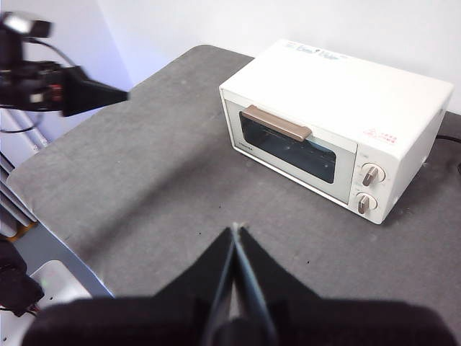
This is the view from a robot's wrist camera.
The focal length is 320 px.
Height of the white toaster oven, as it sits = 8 inches
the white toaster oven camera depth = 20 inches
